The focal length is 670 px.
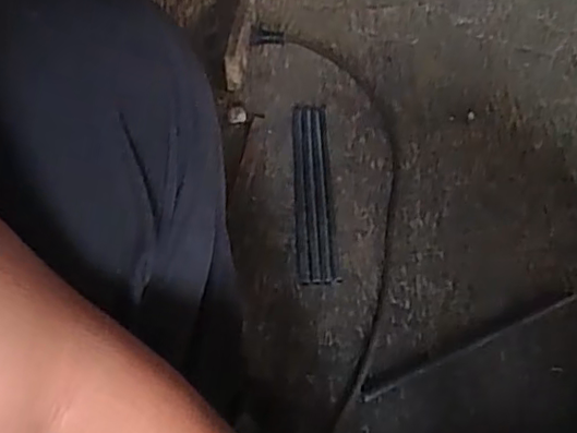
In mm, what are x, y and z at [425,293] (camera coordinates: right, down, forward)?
(155, 88, 755)

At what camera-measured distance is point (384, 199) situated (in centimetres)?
83.9

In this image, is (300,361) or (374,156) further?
(374,156)

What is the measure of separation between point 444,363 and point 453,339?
31 millimetres

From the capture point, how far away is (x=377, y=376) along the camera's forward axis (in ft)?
2.278

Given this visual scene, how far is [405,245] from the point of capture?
789mm

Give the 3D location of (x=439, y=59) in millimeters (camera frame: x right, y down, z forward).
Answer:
(215, -223, 978)

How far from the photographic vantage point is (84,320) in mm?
298

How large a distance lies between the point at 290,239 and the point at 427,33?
1.369 ft

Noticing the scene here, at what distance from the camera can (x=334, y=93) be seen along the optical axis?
3.060 feet

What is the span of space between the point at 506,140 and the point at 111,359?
2.373ft

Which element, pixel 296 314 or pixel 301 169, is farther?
pixel 301 169

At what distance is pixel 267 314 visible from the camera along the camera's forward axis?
73.4 cm

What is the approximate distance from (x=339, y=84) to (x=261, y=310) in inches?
14.20

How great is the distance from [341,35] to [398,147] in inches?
8.71

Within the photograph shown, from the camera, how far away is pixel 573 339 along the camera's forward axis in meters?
0.724

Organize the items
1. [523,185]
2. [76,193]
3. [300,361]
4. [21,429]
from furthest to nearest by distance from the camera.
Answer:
[523,185], [300,361], [76,193], [21,429]

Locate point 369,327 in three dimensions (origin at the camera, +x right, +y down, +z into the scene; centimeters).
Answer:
(8.9, 12.3, 73.4)

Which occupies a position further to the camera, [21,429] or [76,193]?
[76,193]

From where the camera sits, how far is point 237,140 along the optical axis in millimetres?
902

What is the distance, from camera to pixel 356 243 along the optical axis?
798mm

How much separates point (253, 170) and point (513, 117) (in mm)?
360

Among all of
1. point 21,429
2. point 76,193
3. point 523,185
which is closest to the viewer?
point 21,429
